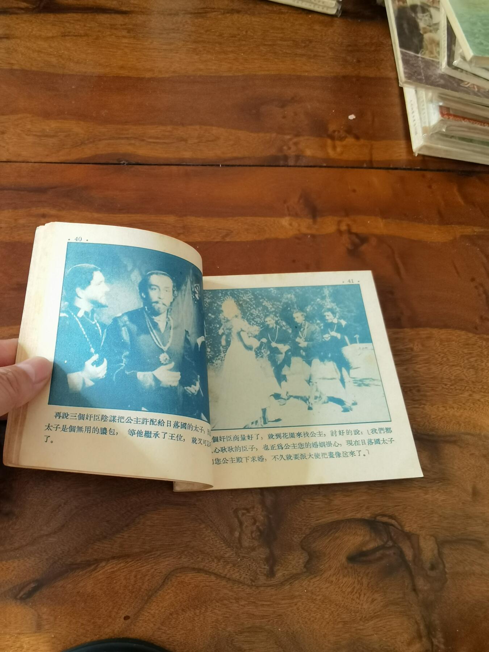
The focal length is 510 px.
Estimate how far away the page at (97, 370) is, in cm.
26.4
